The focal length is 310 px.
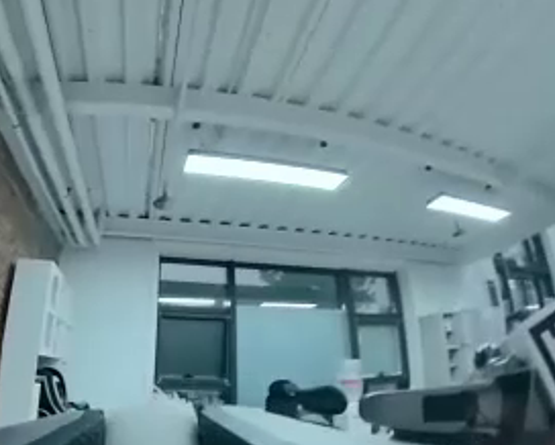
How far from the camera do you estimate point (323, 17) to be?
1.622 m

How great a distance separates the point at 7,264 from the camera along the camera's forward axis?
1410 mm

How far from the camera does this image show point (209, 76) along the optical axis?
1804 mm

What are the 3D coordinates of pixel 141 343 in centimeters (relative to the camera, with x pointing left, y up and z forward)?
(123.6, -119.4, 263.8)

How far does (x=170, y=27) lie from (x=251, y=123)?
2.402 ft

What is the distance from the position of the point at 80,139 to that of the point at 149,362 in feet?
7.063

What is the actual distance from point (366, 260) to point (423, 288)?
98.5 cm

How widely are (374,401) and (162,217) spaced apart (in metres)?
3.243

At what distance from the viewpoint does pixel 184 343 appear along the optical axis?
310.2 cm

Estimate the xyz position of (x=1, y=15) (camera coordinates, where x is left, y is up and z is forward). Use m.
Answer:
(0.974, 0.896, 0.771)

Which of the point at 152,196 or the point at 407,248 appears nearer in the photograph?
the point at 152,196

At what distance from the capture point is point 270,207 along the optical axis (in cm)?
330.2

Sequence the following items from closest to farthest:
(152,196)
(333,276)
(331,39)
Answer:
(331,39)
(152,196)
(333,276)

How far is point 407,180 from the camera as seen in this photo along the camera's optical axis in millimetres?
3134

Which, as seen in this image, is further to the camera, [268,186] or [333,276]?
[333,276]

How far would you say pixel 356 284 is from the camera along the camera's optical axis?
4.318 meters

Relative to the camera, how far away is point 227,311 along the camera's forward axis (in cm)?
345.7

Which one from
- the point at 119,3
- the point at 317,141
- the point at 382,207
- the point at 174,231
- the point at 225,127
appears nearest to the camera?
the point at 119,3

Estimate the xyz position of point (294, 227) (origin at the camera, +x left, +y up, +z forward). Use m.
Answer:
(-0.202, -0.059, 3.790)

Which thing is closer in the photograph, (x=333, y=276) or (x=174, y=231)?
(x=174, y=231)

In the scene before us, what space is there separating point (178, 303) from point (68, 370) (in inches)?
55.41

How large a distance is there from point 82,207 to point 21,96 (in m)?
1.152

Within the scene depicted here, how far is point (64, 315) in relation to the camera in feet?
6.384
